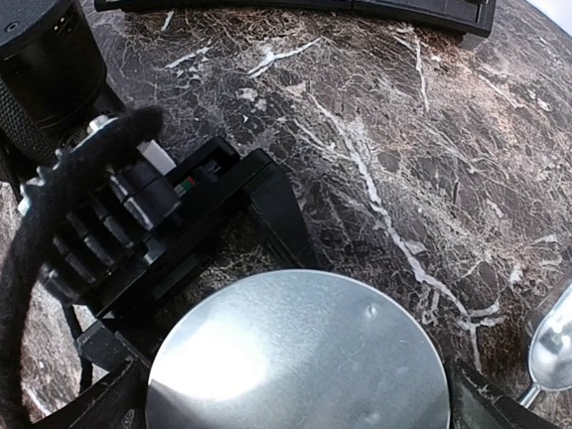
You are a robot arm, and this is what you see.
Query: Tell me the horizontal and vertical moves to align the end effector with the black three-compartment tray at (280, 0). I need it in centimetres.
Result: 1.0cm to the left and 13.7cm up
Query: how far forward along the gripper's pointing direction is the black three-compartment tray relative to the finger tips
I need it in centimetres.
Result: Roughly 23.5cm
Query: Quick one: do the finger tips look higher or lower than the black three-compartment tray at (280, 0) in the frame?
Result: Lower
